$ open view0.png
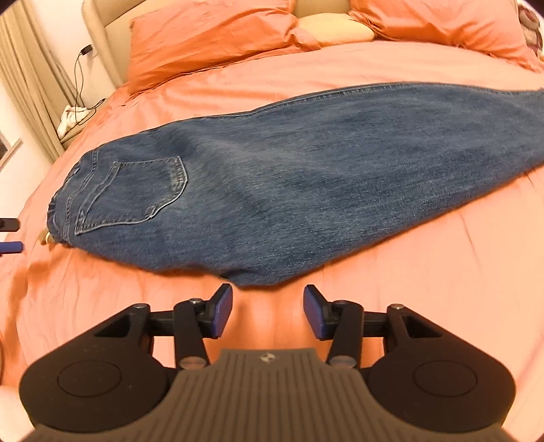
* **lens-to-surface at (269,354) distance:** 0.059 m
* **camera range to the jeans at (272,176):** 0.230 m
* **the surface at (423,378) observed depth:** 0.044 m
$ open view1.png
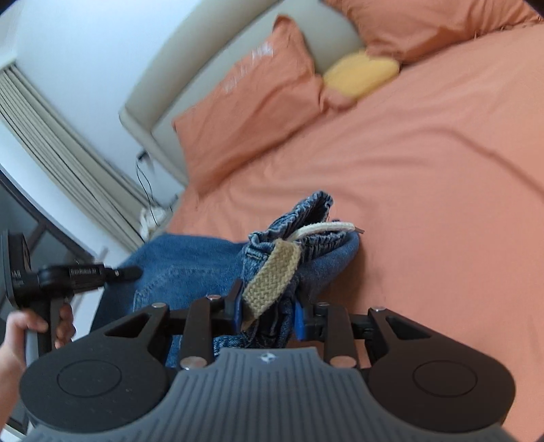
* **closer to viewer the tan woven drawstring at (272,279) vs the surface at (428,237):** the tan woven drawstring at (272,279)
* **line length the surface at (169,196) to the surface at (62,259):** 0.859 m
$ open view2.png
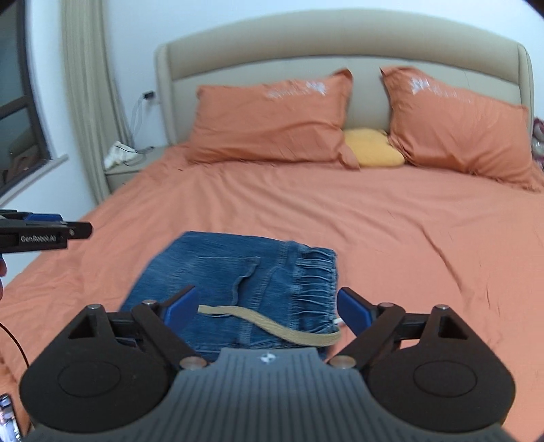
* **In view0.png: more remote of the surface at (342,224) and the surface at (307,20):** the surface at (307,20)
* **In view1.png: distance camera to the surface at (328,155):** 0.480 m
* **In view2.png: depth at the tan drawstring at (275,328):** 0.292 m
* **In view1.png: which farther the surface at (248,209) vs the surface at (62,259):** the surface at (62,259)
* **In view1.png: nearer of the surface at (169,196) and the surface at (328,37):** the surface at (328,37)
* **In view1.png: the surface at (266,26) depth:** 0.692 m
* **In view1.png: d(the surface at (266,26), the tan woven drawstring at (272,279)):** 0.936 m
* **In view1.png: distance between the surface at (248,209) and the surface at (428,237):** 0.424 m
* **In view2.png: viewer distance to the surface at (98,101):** 1.169 m
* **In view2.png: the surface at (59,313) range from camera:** 0.372 m
